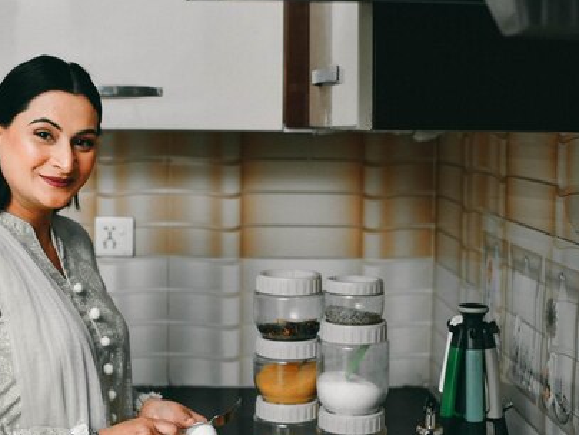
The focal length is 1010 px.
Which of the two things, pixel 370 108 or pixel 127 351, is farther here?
pixel 127 351

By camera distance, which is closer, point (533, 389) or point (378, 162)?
point (533, 389)

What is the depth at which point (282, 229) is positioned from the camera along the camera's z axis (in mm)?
2504

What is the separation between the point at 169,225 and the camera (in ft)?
8.16

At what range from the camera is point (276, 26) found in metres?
1.99

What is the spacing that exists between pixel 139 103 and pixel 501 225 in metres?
0.74

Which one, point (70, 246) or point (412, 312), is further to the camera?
point (412, 312)

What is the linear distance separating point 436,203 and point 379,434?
89 cm

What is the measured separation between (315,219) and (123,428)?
3.50 ft

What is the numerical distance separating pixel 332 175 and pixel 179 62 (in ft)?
2.10

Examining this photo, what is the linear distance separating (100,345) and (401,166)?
106 cm

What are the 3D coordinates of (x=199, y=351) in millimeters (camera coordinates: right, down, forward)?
(-226, 335, 2508)

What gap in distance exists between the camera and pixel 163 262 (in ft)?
8.14

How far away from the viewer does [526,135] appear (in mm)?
1745

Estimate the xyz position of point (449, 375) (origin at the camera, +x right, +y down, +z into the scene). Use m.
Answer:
(0.24, 0.24, 1.50)

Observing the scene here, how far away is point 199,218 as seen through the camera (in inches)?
97.9

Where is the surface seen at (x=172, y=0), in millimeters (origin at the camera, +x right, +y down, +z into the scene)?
(-228, -420, 1969)

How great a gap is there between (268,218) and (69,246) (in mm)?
767

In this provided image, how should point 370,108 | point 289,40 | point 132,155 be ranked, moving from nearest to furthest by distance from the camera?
point 370,108 < point 289,40 < point 132,155

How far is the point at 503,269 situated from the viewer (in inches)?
74.3

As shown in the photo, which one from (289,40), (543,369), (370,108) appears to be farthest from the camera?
(289,40)

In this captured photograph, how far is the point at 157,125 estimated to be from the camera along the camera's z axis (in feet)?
6.51

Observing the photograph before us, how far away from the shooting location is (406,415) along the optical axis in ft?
7.59
